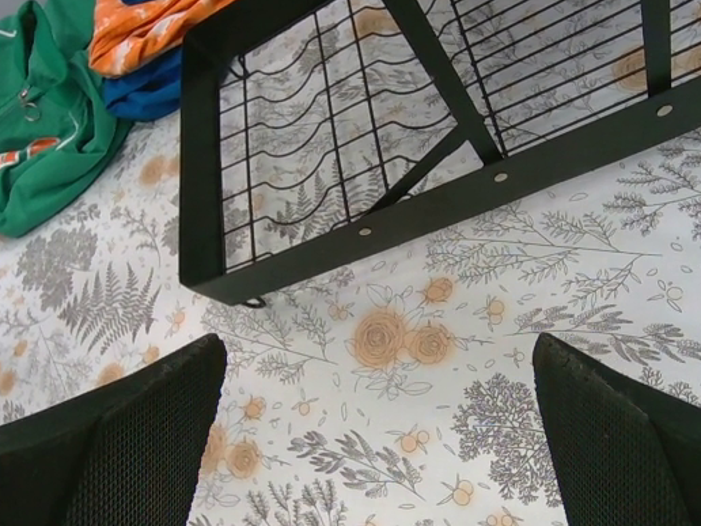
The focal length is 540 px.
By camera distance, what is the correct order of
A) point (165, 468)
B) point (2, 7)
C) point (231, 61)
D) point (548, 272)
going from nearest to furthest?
point (165, 468) < point (548, 272) < point (231, 61) < point (2, 7)

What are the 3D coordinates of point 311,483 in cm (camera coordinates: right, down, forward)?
(-2.7, 15.5, 37.2)

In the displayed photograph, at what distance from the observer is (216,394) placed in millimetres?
143

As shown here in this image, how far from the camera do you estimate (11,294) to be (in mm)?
671

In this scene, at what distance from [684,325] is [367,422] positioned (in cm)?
20.8

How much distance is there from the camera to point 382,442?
356 mm

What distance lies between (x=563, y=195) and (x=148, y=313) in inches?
15.45

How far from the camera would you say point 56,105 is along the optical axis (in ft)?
2.177

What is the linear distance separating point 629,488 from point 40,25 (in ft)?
2.584

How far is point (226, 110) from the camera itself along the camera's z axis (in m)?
0.545

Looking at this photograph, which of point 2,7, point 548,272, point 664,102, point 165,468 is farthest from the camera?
point 2,7

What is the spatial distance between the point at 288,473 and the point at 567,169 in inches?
11.14

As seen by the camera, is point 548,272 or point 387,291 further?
point 387,291

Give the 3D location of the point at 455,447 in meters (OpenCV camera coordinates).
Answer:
(0.066, 0.117, 0.330)

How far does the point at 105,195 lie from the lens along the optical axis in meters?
0.645

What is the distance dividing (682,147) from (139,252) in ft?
1.638

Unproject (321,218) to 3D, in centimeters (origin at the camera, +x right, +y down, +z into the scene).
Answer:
(-2.4, -3.8, 45.6)

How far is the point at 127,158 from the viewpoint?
650 mm

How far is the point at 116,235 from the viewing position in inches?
23.71

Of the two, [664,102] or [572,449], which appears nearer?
[572,449]

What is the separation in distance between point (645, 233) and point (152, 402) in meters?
0.310

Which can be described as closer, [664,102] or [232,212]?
[664,102]

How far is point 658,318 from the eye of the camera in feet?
0.973
